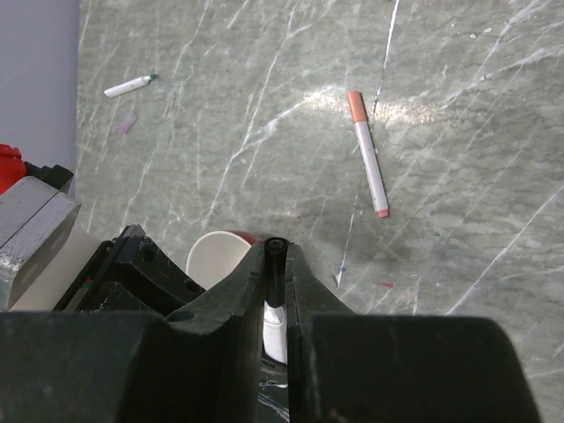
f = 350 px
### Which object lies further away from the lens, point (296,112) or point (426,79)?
point (296,112)

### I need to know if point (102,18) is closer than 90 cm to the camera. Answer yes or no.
Yes.

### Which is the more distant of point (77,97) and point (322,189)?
point (77,97)

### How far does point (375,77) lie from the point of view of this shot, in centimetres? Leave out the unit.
32.4

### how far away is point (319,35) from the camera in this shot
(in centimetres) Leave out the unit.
34.7

